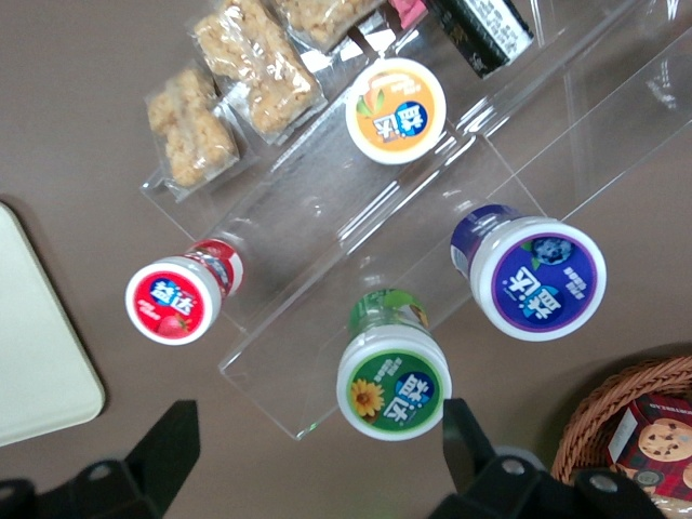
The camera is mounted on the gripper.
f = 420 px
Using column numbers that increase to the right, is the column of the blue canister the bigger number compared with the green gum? yes
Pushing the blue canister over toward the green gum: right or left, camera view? left
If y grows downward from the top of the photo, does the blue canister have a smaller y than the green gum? yes
